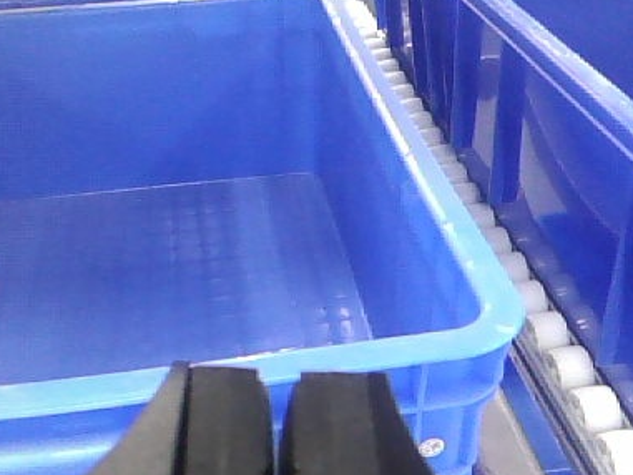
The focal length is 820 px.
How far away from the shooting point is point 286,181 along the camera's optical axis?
679mm

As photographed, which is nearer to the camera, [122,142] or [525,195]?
[525,195]

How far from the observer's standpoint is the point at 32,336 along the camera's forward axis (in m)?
0.53

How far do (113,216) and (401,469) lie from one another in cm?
57.2

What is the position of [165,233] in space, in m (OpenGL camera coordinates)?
(-0.117, 0.003, -0.625)

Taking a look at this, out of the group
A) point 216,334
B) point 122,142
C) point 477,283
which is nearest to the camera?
point 477,283

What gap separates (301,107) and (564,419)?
0.31 metres

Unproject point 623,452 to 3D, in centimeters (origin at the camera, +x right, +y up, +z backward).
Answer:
(16.7, -11.8, -46.4)

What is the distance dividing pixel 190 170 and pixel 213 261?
0.12 meters

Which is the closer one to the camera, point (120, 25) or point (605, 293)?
point (605, 293)

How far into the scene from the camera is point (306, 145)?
67.3cm

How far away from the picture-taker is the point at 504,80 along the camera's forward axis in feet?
1.91

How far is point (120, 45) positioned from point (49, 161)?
0.12 metres

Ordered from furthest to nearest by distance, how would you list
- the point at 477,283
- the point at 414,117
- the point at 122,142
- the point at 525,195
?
the point at 414,117 → the point at 122,142 → the point at 525,195 → the point at 477,283

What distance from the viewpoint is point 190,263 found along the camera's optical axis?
0.59m

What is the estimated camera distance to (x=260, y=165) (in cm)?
68.4

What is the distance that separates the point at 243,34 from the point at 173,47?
5.5cm

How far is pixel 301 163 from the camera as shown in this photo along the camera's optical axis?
0.68 meters

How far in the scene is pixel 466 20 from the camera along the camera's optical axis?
2.129 ft

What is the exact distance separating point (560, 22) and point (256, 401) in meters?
0.69

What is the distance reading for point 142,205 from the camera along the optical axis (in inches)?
25.88

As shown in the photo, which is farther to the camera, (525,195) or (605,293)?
(525,195)

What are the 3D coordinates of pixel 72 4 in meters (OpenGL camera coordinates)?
(-0.184, 0.176, -0.609)
